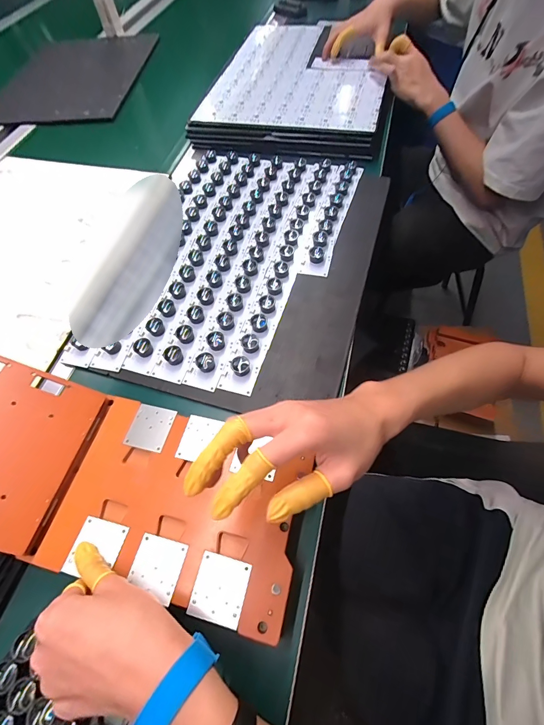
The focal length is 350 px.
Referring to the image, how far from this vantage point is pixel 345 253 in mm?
534

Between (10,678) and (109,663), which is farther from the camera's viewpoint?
(10,678)

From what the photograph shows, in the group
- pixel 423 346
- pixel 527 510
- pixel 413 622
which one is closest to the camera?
pixel 413 622

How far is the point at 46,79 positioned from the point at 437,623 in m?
1.459

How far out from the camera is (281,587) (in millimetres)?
293

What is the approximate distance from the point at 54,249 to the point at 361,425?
56.9cm

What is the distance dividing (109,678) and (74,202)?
26.61 inches

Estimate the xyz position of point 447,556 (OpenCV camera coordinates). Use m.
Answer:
(0.217, 0.241, 0.428)

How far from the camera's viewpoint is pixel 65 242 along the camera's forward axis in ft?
1.879

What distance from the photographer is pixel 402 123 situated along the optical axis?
2.561 ft

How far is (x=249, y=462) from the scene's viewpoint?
0.232 meters

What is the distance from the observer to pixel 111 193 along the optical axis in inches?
24.28

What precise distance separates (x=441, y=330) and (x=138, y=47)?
3.853 feet

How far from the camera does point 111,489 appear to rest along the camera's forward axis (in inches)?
13.53

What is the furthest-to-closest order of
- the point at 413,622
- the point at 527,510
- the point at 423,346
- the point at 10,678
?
the point at 423,346, the point at 527,510, the point at 413,622, the point at 10,678

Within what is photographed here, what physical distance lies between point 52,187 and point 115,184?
12.6 centimetres

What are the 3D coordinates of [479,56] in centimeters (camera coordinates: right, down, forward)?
(41.1, -60.7, 68.6)

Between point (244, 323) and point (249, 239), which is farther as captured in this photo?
point (249, 239)

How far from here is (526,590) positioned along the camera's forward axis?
0.375 m

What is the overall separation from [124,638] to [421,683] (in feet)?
1.134

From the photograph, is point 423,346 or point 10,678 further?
point 423,346

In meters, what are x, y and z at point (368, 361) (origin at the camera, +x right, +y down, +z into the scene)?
(0.264, -0.002, 0.942)

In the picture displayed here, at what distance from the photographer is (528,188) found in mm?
632
